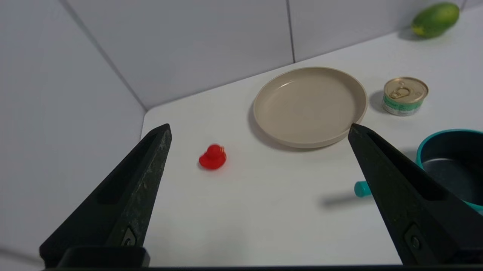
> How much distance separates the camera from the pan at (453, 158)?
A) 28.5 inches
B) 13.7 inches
B) 13.7 inches
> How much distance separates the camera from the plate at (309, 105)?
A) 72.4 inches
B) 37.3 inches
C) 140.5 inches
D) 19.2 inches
D) 19.2 inches
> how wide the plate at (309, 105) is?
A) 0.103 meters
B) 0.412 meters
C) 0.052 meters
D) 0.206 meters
D) 0.206 meters
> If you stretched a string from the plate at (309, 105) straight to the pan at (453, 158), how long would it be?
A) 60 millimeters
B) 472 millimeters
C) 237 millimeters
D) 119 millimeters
C) 237 millimeters
